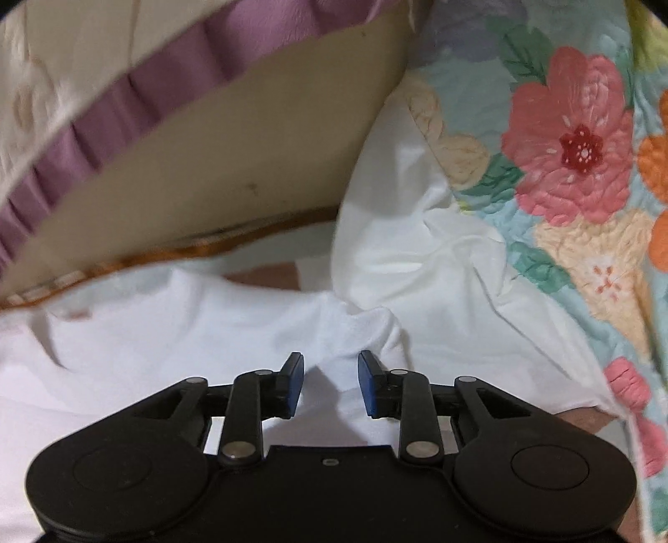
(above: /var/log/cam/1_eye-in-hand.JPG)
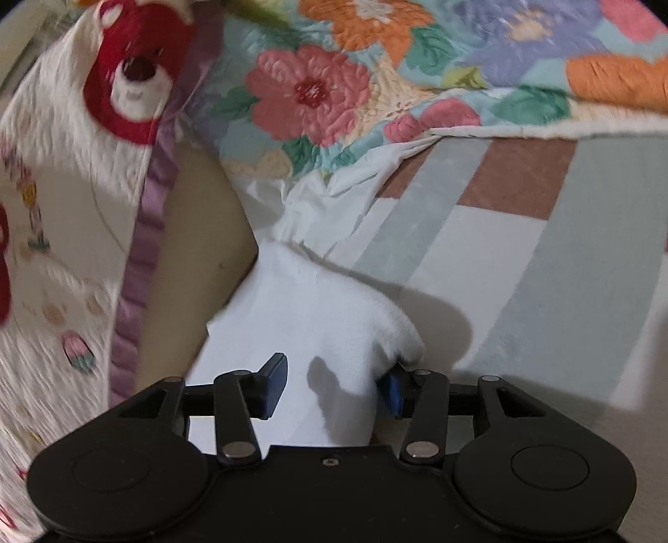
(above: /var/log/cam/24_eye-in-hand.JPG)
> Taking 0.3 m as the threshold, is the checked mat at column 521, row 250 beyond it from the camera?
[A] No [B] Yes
[A] No
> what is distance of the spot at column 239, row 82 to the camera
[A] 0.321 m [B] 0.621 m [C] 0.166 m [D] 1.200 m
[A] 0.321 m
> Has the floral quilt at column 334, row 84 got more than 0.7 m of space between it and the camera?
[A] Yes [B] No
[B] No
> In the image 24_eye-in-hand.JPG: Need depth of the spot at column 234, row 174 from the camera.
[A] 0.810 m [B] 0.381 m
[B] 0.381 m
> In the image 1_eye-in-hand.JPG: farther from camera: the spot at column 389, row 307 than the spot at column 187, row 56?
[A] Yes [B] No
[A] Yes
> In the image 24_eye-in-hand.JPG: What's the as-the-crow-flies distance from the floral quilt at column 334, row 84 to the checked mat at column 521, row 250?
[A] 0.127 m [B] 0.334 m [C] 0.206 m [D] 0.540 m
[B] 0.334 m
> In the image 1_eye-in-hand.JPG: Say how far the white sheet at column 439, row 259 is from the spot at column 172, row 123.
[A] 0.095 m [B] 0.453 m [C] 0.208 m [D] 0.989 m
[C] 0.208 m
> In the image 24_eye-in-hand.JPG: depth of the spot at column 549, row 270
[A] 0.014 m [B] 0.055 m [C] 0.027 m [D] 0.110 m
[D] 0.110 m
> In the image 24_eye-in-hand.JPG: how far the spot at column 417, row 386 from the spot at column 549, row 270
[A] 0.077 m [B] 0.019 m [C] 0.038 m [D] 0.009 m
[A] 0.077 m
